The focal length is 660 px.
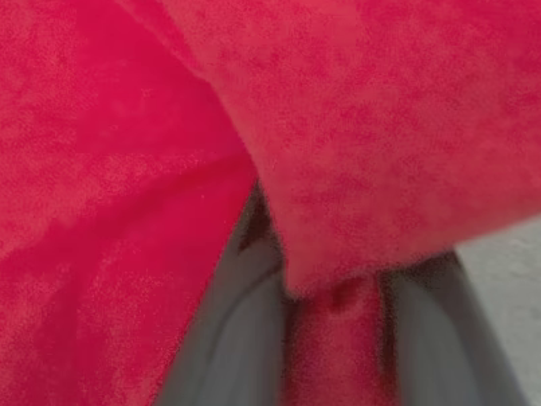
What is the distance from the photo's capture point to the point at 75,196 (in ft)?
0.434

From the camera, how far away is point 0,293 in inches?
5.25

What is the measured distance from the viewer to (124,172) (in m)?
0.132

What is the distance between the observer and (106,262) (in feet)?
0.441

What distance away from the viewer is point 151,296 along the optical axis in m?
0.133

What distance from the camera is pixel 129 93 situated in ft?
0.443

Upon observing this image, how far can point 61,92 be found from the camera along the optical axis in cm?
13.7

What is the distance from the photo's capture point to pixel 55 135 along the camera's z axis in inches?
5.31
